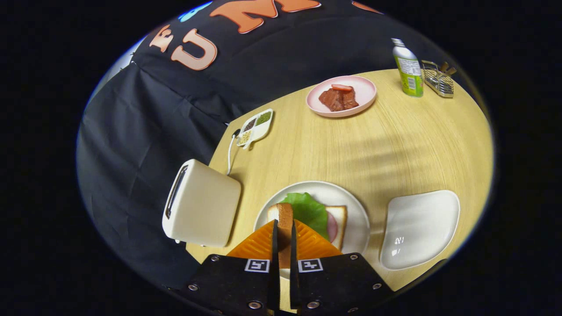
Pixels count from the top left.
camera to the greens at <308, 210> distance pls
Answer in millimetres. Depth: 201 millimetres.
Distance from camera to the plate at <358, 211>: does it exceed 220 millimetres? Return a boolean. false
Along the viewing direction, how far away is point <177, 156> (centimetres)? I'd say 82.7 centimetres.
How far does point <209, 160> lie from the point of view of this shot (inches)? Roughly 39.4 inches.
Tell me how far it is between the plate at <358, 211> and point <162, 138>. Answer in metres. roughly 1.143 metres
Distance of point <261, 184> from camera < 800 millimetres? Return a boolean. true
